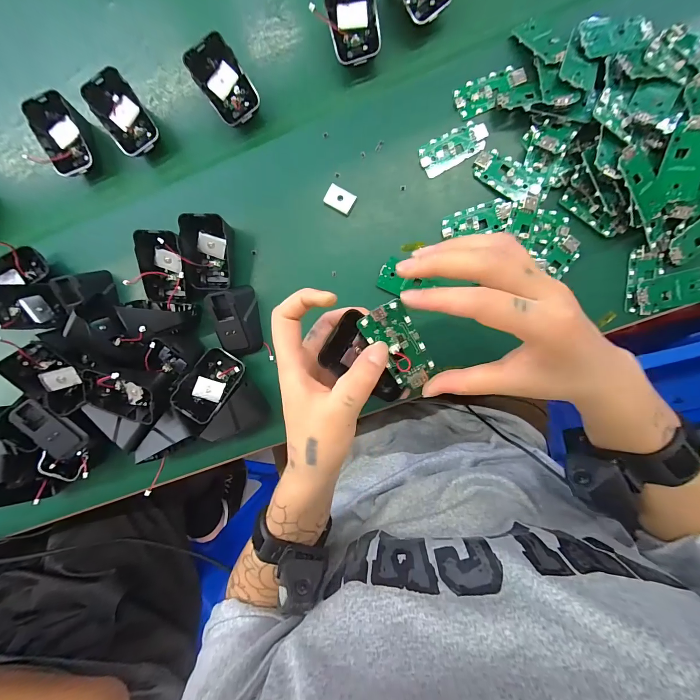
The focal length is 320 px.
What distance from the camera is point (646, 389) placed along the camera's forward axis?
0.219 metres

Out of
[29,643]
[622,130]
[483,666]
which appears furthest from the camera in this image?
[29,643]

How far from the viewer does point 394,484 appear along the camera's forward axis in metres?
0.343

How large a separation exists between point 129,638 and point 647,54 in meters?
0.837

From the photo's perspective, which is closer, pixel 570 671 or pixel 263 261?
pixel 570 671

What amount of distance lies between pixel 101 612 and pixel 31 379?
0.318 meters

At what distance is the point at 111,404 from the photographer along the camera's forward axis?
310mm

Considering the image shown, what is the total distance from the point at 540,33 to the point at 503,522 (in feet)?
1.477

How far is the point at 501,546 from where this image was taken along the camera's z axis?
0.729 feet

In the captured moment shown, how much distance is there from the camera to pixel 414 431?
40.9cm

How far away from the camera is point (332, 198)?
311mm

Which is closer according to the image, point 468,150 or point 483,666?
point 483,666

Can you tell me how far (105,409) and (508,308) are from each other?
36.2cm

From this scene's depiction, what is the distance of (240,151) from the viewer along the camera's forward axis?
0.341 m

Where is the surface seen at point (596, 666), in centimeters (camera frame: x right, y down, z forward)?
(12.2, 15.6, 15.5)

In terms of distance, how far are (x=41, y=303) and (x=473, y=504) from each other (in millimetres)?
482

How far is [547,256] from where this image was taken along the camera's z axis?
302 mm

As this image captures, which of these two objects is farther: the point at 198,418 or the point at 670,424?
the point at 198,418

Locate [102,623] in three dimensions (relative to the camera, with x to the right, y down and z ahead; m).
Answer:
(-0.313, 0.346, 0.399)

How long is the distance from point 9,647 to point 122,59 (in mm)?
845

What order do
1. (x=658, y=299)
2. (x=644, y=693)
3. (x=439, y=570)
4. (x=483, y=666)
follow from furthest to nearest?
(x=658, y=299) → (x=439, y=570) → (x=483, y=666) → (x=644, y=693)

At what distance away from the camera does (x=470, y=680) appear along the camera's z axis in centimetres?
16.2

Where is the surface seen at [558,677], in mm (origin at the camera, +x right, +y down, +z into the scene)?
(103, 162, 156)
